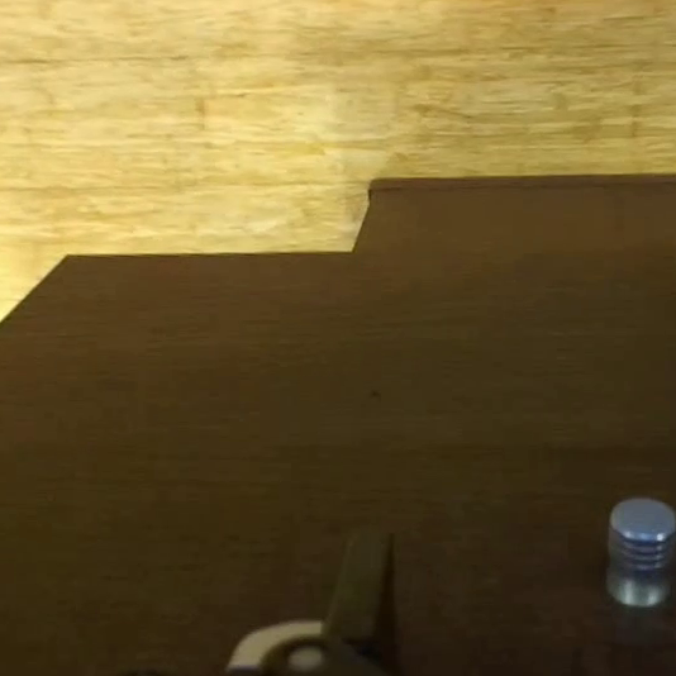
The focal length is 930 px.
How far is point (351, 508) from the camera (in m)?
0.199
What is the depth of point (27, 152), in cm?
103.7
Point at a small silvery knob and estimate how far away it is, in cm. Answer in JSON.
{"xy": [644, 523], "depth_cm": 16.6}
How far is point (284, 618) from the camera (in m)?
0.171
